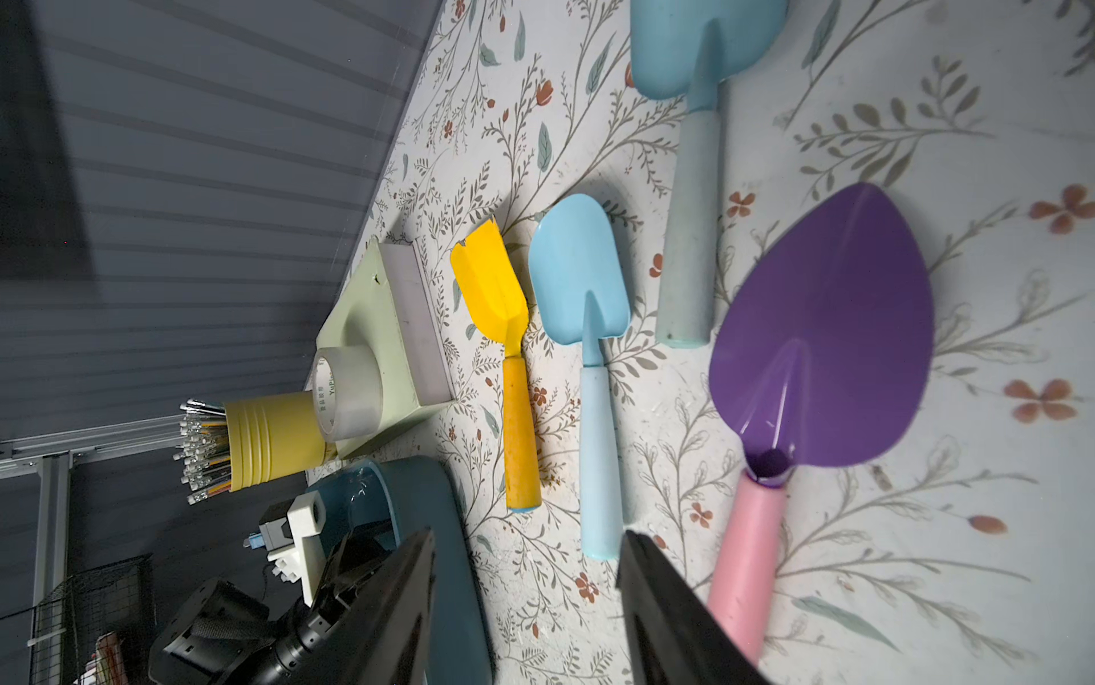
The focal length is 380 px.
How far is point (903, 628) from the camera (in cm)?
14.8
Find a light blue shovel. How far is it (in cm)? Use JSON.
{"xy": [575, 272], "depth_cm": 24.6}
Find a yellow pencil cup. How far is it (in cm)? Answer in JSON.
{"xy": [275, 440], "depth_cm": 51.2}
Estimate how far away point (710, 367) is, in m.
0.18
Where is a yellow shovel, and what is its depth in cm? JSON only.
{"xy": [492, 293], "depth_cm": 31.2}
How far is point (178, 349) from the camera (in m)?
0.64
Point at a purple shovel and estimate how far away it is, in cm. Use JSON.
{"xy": [823, 346], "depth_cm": 14.2}
